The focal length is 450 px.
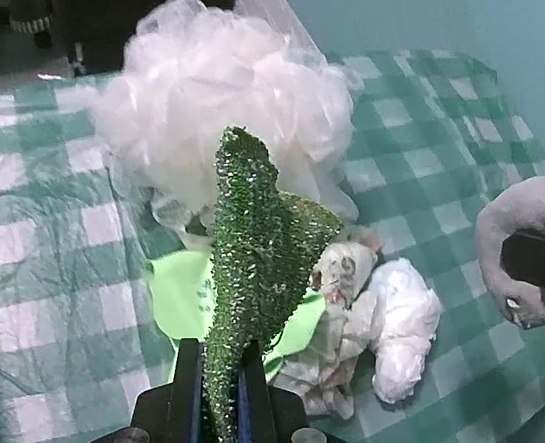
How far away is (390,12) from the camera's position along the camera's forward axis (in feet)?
2.167

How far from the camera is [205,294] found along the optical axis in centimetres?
26.9

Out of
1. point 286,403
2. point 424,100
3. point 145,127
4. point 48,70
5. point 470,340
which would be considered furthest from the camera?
point 48,70

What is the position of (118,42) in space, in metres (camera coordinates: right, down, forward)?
(-0.422, -0.509, 1.143)

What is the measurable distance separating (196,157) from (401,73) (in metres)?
0.317

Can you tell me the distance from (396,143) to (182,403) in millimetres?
356

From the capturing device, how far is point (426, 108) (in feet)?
1.429

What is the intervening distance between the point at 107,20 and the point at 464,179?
1016mm

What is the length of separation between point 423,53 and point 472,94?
7.3cm

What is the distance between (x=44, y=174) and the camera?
0.960 ft

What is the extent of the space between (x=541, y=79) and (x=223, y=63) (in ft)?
1.431

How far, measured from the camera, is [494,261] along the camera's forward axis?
17.1cm

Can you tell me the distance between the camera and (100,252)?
280 mm

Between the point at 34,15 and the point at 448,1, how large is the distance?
1.065m

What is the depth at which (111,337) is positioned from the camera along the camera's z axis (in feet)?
0.842

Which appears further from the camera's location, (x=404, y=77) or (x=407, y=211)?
(x=404, y=77)

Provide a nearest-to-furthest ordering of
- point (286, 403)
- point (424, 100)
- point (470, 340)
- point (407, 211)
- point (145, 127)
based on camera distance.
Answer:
point (286, 403) → point (145, 127) → point (470, 340) → point (407, 211) → point (424, 100)

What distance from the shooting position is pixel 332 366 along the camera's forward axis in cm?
25.7

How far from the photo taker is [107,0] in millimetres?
982

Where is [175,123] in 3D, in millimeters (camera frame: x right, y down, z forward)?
(-46, -48, 210)

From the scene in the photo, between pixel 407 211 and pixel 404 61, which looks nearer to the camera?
pixel 407 211

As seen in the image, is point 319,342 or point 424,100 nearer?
point 319,342

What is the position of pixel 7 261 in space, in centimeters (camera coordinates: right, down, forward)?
(-17.3, 2.5, 25.8)
